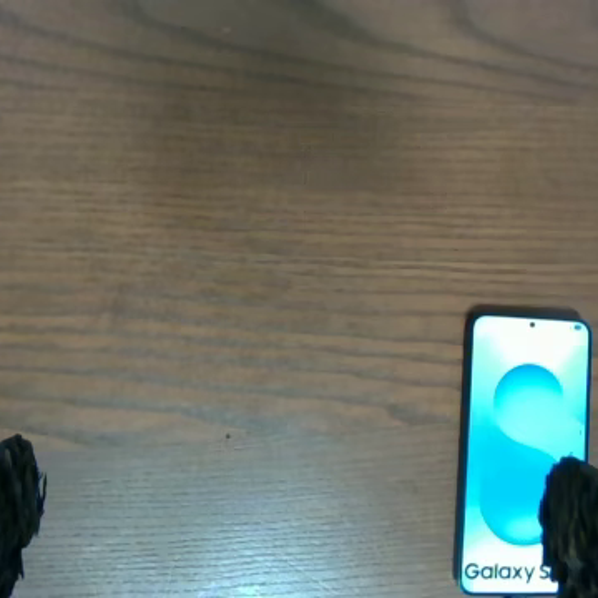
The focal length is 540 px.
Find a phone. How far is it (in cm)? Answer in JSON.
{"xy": [525, 384], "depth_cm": 30.7}
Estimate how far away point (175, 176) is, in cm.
29.6
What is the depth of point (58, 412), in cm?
28.1
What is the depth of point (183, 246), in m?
0.294
